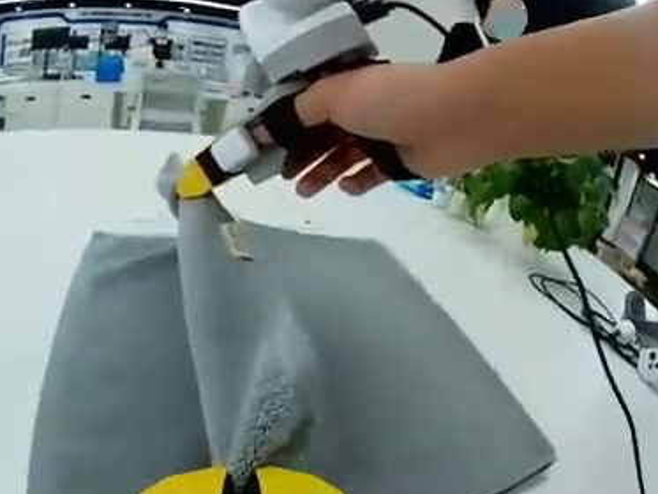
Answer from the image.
<question>the depth at pixel (119, 427)?</question>
<answer>about 16.6 centimetres</answer>
<question>I wonder if pixel (119, 2) is further away from the camera than pixel (30, 353).</question>
<answer>yes</answer>
<question>how far pixel (82, 191) from pixel (30, 353)</question>
<answer>about 33.0 centimetres</answer>
<question>depth from camera for pixel (403, 314)</question>
<answer>about 38.1 centimetres</answer>
<question>depth of pixel (119, 223)</question>
<answer>about 38.2 centimetres</answer>
